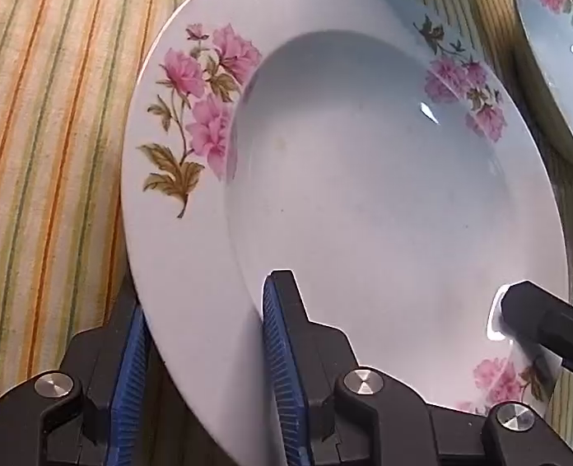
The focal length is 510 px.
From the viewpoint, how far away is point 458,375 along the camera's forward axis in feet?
0.58

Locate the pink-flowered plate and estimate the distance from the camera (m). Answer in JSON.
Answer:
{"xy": [351, 186], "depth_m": 0.177}

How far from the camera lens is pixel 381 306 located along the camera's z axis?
0.17 m

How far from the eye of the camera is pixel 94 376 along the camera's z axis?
8.3 centimetres

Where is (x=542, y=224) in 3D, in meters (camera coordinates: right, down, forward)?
(0.119, 0.000, 0.213)

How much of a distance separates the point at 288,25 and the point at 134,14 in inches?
2.06

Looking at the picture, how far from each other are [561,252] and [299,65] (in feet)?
0.49

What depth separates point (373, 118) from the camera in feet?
0.62

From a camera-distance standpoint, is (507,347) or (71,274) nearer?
(71,274)

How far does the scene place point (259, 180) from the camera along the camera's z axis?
0.15 meters

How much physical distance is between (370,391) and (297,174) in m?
0.09

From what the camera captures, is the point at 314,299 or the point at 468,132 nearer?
the point at 314,299

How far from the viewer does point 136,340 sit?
9.7 cm

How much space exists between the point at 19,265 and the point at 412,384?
13.0 cm

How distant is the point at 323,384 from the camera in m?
0.09

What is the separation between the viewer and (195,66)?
13.1 cm

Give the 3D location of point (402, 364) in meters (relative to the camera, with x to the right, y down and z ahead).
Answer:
(0.041, 0.046, 0.170)

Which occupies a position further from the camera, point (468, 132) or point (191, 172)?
point (468, 132)
